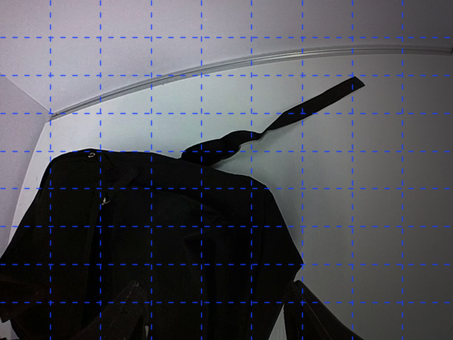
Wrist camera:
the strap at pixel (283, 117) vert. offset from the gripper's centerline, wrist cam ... 4mm up
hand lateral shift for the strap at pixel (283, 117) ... 90mm to the right
